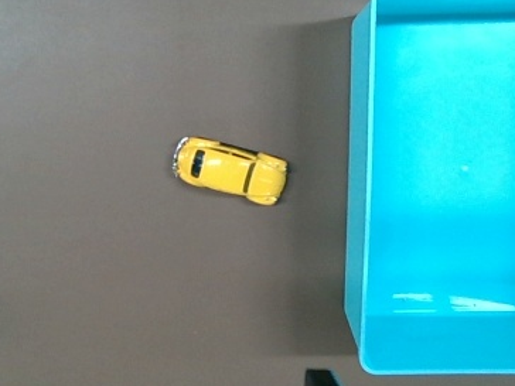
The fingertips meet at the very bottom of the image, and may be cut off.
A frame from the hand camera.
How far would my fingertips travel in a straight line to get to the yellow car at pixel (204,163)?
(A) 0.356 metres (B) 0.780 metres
A
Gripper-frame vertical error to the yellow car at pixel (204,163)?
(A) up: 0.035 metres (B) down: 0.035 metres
A
